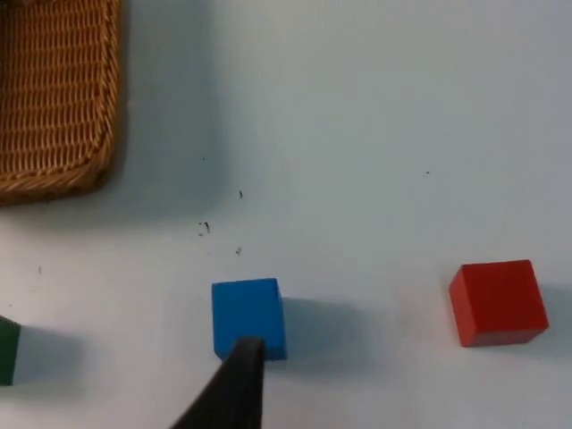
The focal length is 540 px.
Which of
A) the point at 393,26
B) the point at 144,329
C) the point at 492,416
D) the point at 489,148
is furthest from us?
the point at 393,26

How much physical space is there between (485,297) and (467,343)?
0.141ft

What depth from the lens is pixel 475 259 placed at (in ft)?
1.449

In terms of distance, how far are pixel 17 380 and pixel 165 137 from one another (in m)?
0.244

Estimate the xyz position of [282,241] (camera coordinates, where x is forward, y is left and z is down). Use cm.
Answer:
(46.3, 0.2, 1.0)

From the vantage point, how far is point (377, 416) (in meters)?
0.398

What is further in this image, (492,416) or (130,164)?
(130,164)

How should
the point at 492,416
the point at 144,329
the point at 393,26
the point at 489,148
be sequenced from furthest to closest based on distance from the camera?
1. the point at 393,26
2. the point at 489,148
3. the point at 144,329
4. the point at 492,416

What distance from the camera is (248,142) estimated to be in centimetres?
50.9

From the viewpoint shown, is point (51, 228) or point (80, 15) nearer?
point (51, 228)

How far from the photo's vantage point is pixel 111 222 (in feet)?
1.592

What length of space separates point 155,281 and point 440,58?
34.1cm

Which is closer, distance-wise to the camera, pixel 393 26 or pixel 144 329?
pixel 144 329

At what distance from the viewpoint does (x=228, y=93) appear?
535mm

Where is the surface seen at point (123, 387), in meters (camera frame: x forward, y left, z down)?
(0.424, 0.124, 0.122)

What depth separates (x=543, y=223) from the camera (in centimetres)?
45.0

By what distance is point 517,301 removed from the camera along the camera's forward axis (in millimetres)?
373

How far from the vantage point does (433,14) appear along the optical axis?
55.4cm

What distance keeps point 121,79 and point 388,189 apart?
0.292 meters

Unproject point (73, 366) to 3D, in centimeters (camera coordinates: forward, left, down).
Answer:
(43.4, 16.7, 10.8)

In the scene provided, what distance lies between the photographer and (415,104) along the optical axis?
511 millimetres

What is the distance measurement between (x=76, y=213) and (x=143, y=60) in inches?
7.02

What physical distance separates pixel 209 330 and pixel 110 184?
0.171 metres
